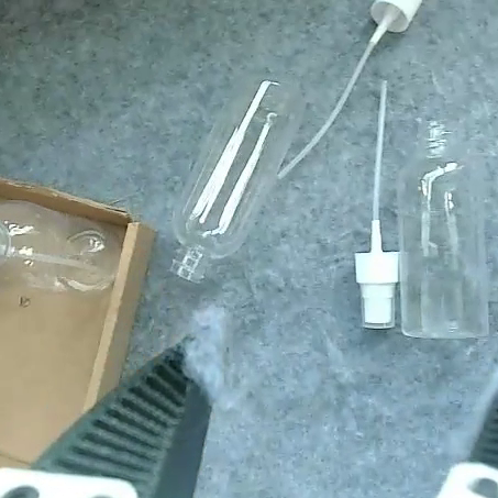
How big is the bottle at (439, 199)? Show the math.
Physical span ≈ 12.1 cm
Edges: (436, 120), (446, 337)
Apparent span = √((446 - 436)² + (337 - 120)²) = 217 px
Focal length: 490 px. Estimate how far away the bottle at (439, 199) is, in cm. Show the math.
Depth = focal length · physical span / apparent span = 490 · 12.1 / 217 = 27.3 cm
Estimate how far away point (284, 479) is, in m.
0.278
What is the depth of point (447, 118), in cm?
27.9
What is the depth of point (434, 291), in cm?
27.5
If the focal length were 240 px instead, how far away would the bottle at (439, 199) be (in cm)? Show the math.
Depth = focal length · physical span / apparent span = 240 · 12.1 / 217 = 13.4 cm
